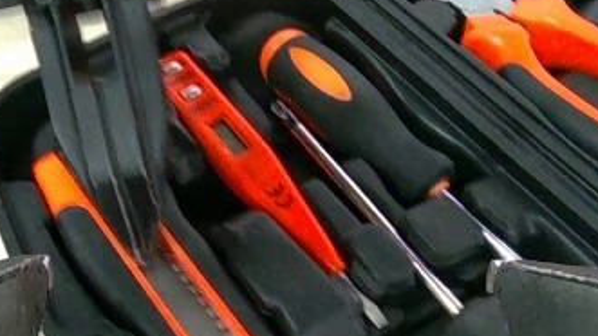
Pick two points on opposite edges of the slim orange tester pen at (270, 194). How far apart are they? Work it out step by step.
Actual size ≈ 1.5 cm
Endpoints: (253, 209), (290, 178)
Apparent size = √((290 − 253)² + (209 − 178)²) = 48 px
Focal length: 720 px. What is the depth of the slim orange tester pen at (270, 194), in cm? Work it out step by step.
Depth = focal length × actual size / apparent size = 720 × 1.5 / 48 = 22.5 cm
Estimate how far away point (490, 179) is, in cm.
21.6
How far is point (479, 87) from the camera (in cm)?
22.9
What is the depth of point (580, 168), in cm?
21.0
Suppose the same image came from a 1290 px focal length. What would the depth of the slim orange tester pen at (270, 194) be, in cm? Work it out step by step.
Depth = focal length × actual size / apparent size = 1290 × 1.5 / 48 = 40.3 cm
